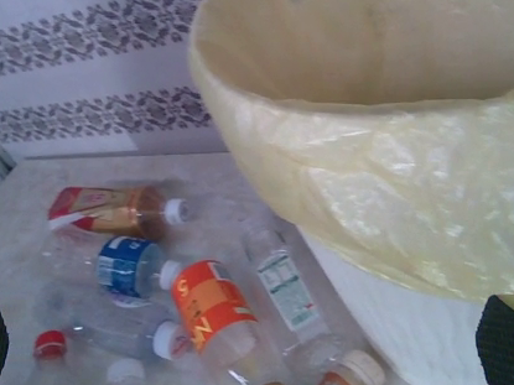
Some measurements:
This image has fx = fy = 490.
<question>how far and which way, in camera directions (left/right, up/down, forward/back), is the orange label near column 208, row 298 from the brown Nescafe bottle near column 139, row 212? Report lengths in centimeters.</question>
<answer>right 8.8, down 5.5, back 13.2</answer>
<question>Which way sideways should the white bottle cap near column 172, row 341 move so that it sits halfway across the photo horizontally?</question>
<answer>right</answer>
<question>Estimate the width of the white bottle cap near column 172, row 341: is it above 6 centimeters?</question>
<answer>No</answer>
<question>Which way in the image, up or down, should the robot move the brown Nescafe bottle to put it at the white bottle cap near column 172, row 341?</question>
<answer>down</answer>
